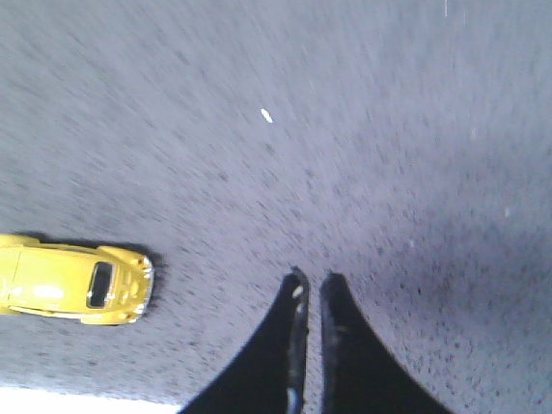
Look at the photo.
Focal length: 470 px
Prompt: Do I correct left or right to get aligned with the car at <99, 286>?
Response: left

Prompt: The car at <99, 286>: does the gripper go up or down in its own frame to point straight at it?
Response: down

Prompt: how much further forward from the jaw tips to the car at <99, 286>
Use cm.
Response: 14.1 centimetres

